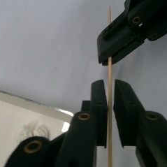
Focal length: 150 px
Query: Give me the depth of pixel column 133, row 120.
Result: The depth of pixel column 133, row 120 is 70 mm.
Query: Estimate how far pixel column 75, row 49 lies from pixel column 42, row 146 in the physical scene.
Result: The Euclidean distance from pixel column 42, row 146 to pixel column 75, row 49 measures 137 mm.
Query: distance from pixel column 140, row 11 to pixel column 136, row 68?
Result: Pixel column 140, row 11 and pixel column 136, row 68 are 76 mm apart.
Query: By how much does the camera's distance to pixel column 75, row 49 exceed its distance to pixel column 140, row 11?
Result: The camera's distance to pixel column 75, row 49 is greater than its distance to pixel column 140, row 11 by 82 mm.
